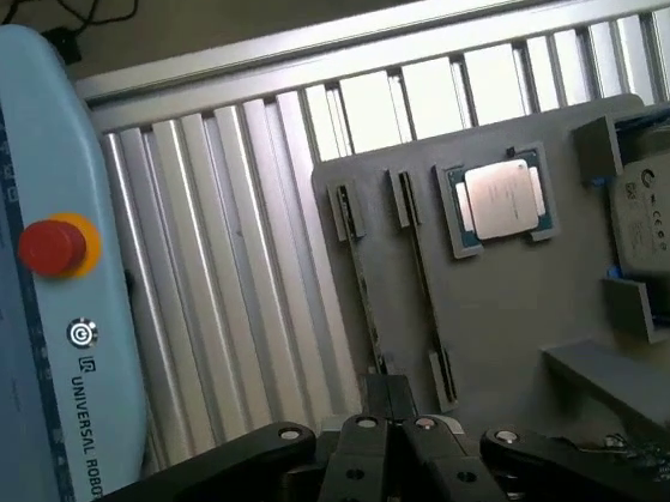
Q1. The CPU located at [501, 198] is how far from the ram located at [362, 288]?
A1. ~97 mm

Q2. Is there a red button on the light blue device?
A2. Yes, there is.

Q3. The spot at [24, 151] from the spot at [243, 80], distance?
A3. ~130 mm

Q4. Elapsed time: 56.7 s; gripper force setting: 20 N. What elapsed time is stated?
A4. The stated elapsed time is 56.7 s.

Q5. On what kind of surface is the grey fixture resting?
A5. It is resting on a ribbed metal tabletop.

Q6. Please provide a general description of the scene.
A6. A grey fixture holding a processor, two thin upright boards and a metallic component with a label rests on a ribbed metal surface. A light blue Universal Robots control device with a red button lies at the left. Black gripper parts are visible along the bottom edge.

